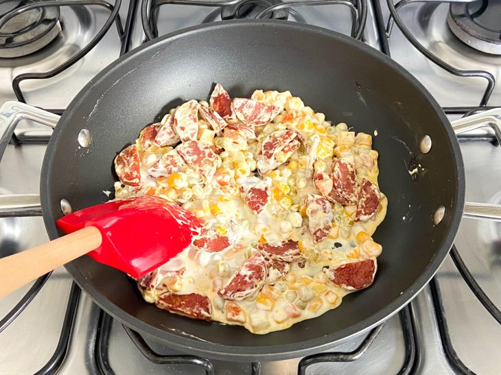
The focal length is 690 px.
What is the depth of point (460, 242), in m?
0.57
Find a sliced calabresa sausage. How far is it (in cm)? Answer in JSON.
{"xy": [186, 304], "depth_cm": 53.0}
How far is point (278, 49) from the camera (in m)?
0.62
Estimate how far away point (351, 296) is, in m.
0.54
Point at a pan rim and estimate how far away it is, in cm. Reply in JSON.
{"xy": [259, 349], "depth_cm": 44.8}
